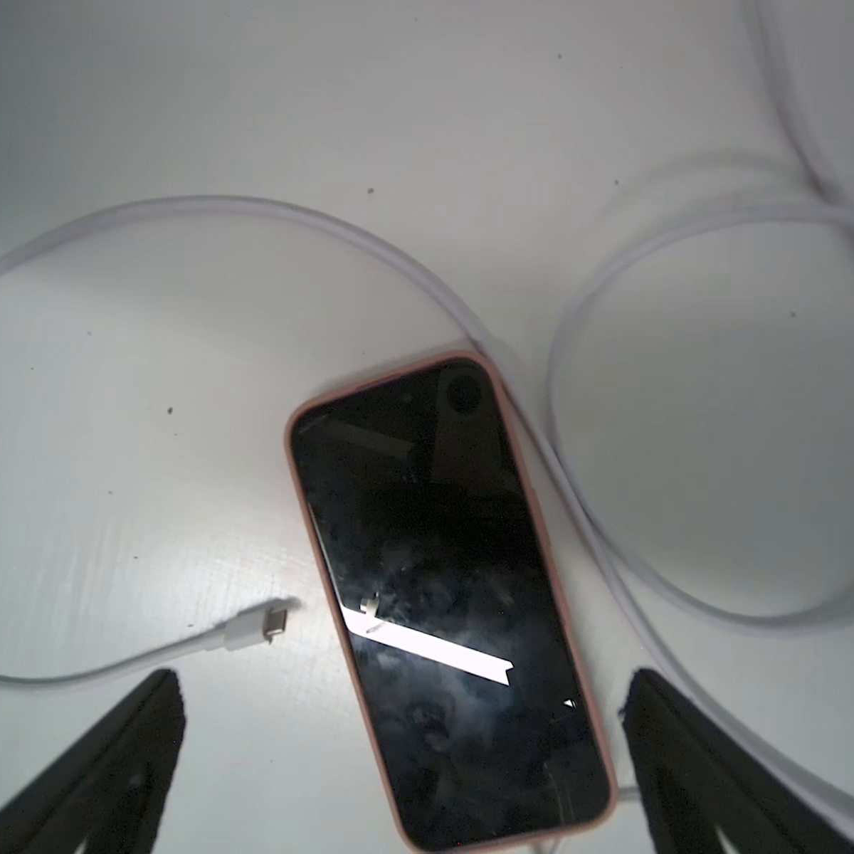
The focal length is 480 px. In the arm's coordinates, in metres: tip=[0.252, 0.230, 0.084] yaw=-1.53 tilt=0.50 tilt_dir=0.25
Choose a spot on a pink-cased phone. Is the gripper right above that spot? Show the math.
Pink-cased phone: at (439, 592)
Where the gripper would land: (427, 590)
Gap right in the image ≈ 0.004 m
Gap up in the image ≈ 0.000 m
Image right, in the arm's axes = (cos(yaw), sin(yaw)) = (cos(-1.53), sin(-1.53)) = (0.041, -0.999)
Image up, in the arm's axes = (-sin(yaw), cos(yaw)) = (0.999, 0.041)
Move = gap right × image right + gap up × image up = 0.004 × (0.041, -0.999) + 0.000 × (0.999, 0.041) = (0.000, -0.004) m
Goal = tip + move = (0.252, 0.230) + (0.000, -0.004) = (0.252, 0.226) m
Length of the move = √(0.000² + (-0.004)²) = 0.004 m
Lined up (within 0.02 m)? 0.004 < 0.02, so yes
